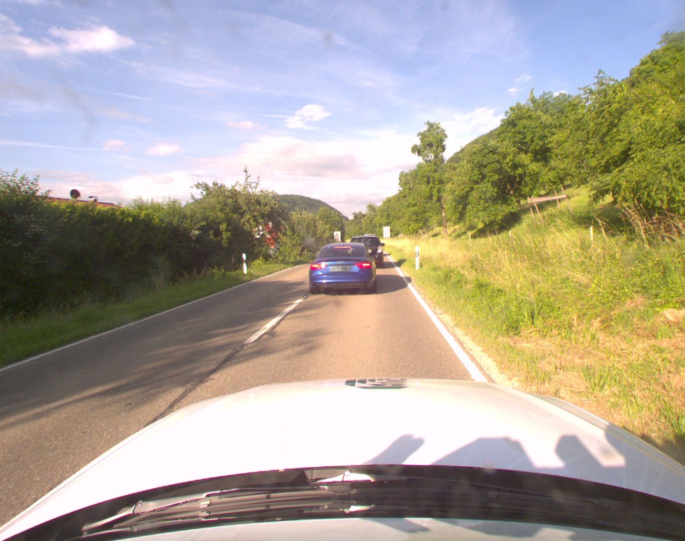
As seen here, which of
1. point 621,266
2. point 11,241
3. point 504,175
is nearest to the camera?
point 621,266

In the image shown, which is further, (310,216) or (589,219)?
(310,216)

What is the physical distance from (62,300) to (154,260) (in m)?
4.33

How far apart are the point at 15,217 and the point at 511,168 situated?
23.4m

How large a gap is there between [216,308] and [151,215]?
10.2 m

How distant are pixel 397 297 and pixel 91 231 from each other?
11.0 metres

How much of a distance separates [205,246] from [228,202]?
7254mm

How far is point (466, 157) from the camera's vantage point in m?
23.5

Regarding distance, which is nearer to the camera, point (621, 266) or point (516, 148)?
point (621, 266)

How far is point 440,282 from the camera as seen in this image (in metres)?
10.9

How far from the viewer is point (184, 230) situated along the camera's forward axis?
18.6 m

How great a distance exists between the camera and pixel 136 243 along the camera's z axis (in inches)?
617

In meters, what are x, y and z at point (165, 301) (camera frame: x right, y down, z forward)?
(-4.44, 0.72, 10.09)

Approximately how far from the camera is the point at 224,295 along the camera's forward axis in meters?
11.3

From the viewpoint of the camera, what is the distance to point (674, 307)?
5201 mm

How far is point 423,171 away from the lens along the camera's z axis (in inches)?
1127

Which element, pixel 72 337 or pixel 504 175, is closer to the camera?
pixel 72 337

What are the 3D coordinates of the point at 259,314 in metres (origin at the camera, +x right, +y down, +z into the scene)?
(-1.65, 0.85, 8.01)

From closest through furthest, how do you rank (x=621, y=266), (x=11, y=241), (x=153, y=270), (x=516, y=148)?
(x=621, y=266) < (x=11, y=241) < (x=153, y=270) < (x=516, y=148)

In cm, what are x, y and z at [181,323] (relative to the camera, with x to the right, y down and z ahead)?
(-303, 96, 762)

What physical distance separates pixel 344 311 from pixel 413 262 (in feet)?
36.1

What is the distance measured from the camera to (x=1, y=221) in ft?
32.6

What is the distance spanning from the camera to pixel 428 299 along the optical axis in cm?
905
